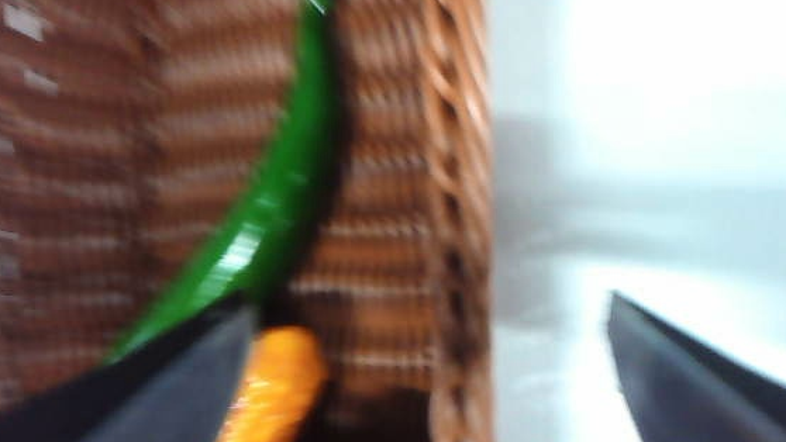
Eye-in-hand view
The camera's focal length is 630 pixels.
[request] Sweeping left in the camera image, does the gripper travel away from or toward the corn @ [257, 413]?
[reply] Toward
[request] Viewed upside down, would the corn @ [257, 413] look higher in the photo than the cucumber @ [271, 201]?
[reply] Yes
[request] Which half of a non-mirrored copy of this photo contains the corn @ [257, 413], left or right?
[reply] Left
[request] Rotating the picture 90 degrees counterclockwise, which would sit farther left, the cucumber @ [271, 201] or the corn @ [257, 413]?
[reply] The cucumber
